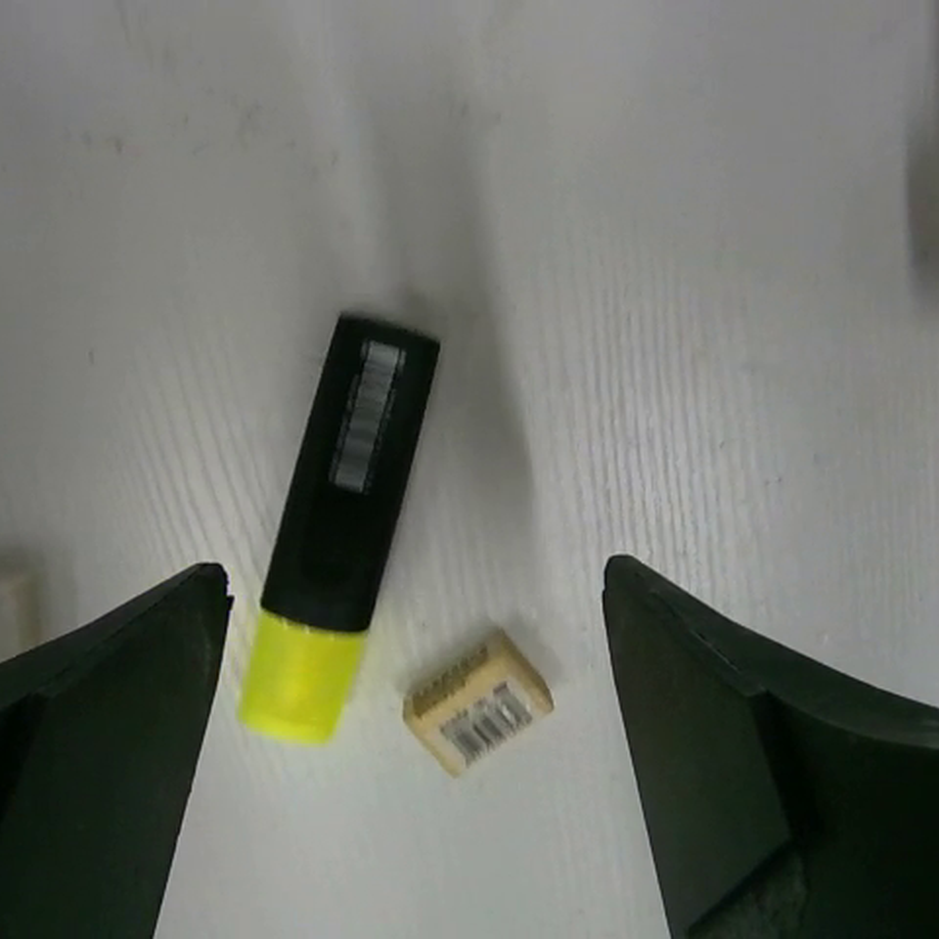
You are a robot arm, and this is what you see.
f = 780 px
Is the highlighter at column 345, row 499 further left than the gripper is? yep
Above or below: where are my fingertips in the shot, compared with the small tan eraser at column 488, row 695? above
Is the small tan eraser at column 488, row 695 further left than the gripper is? nope
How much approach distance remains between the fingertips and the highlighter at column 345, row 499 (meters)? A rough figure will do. ~0.03 m
